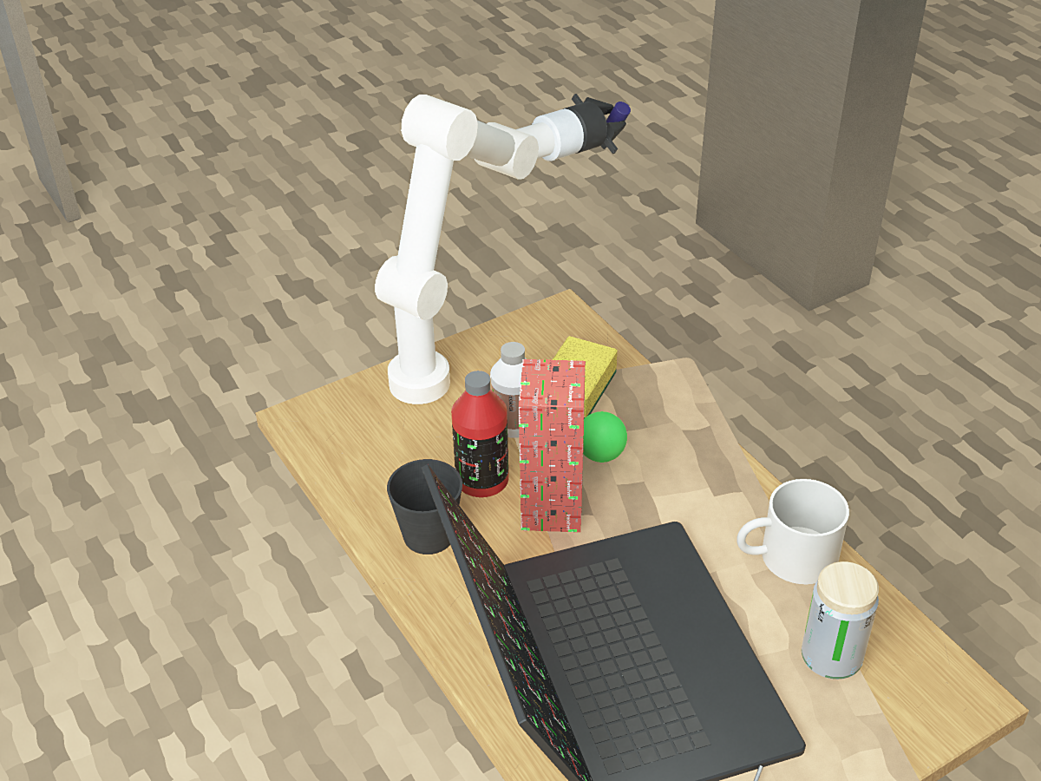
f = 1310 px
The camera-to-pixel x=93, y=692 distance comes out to 228 centimeters.
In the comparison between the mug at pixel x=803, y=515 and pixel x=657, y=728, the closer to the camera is pixel x=657, y=728.
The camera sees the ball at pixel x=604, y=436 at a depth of 161 centimeters.
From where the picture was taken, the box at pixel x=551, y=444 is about 148 centimeters away.
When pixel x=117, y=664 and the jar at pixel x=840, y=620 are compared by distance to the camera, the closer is the jar at pixel x=840, y=620.
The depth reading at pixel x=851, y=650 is 137 centimeters.
